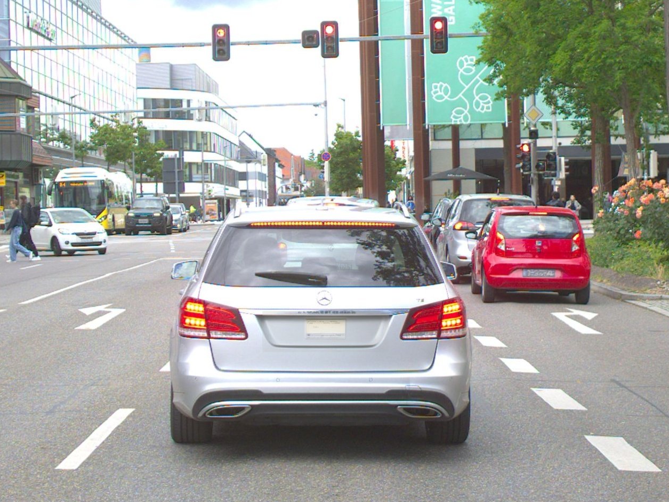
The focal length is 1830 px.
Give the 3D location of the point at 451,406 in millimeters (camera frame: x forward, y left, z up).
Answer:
(10230, -653, -861)

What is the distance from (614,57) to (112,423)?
88.1 feet

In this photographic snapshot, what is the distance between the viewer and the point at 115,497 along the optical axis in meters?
9.29

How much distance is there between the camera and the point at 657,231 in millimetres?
31579

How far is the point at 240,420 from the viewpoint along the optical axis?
1046 centimetres

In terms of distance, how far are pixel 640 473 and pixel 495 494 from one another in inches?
43.5

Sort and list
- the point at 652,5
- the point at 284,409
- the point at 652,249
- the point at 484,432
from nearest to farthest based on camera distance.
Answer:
the point at 284,409 → the point at 484,432 → the point at 652,249 → the point at 652,5

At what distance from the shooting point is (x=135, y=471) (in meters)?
10.3

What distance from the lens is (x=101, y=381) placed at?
15.4 m

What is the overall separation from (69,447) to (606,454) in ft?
10.6

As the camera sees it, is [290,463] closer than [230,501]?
No

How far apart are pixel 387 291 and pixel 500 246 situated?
1727 centimetres

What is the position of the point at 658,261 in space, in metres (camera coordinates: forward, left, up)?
(33.53, -5.96, -0.19)

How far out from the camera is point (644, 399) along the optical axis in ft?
46.4

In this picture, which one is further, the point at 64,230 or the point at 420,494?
the point at 64,230

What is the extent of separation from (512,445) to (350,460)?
125 centimetres

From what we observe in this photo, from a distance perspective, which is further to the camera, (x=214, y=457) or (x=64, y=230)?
(x=64, y=230)

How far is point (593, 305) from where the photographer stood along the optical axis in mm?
26921

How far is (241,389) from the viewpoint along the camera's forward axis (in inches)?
399

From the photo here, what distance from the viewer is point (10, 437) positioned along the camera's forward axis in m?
11.6

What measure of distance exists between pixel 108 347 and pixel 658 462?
9.17 meters

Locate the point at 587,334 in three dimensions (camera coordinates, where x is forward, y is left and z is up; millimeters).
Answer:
(21124, -2923, -957)

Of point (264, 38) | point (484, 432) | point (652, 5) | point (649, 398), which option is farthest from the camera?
point (264, 38)
